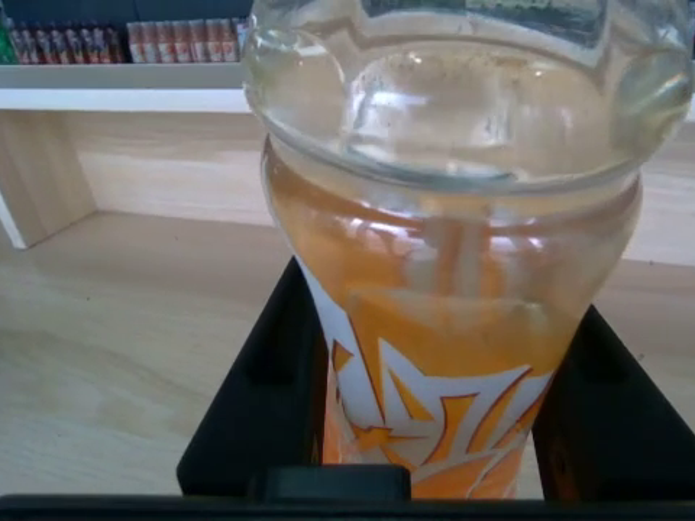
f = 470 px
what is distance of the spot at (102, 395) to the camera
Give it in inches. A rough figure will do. The depth is 14 inches.
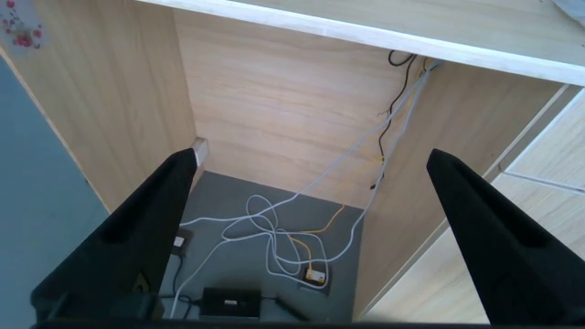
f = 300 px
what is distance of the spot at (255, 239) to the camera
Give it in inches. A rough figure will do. The depth is 43 inches.
